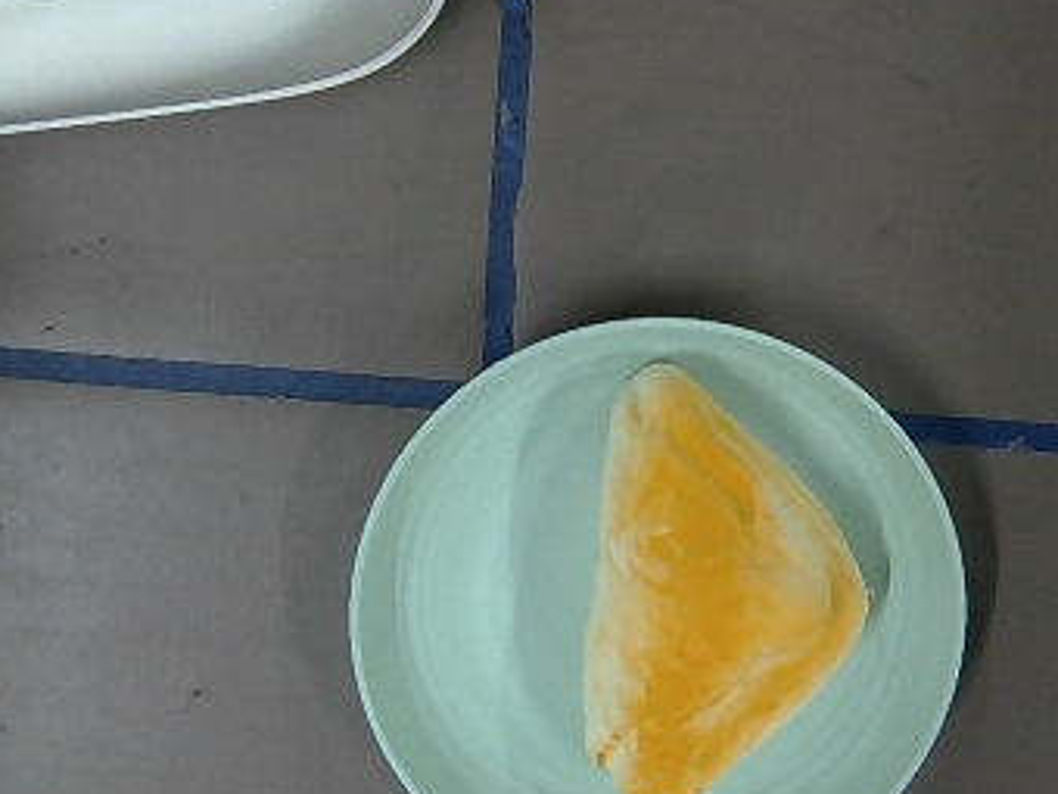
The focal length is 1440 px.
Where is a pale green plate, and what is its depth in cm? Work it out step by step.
Location: (471, 586)
Endpoints: (353, 613), (963, 613)
Span in pixels = 963 - 353 = 610 px
Real span: about 20.0 cm
Distance from the camera = focal length * real span / span in pixels = 1440 * 20.0 / 610 = 47.2 cm
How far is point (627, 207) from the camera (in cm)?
47.2
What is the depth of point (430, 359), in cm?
47.8
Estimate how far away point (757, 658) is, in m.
0.448
